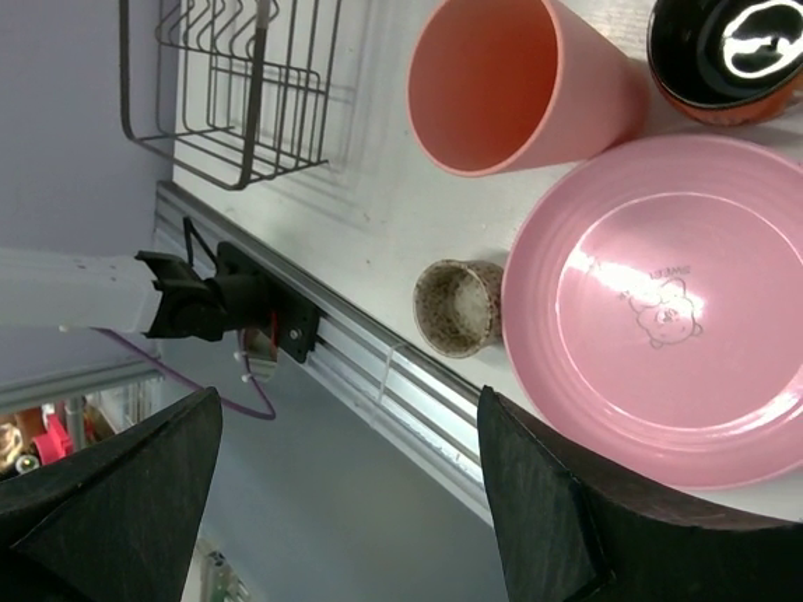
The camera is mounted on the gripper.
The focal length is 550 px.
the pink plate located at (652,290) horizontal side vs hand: Right.
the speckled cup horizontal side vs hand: Right.
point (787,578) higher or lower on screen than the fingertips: Lower.
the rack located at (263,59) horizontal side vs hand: Left.
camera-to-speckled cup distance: 0.43 m.
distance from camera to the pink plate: 0.33 m.
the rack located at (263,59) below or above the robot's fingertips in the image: Above.
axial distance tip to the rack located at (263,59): 0.33 m.
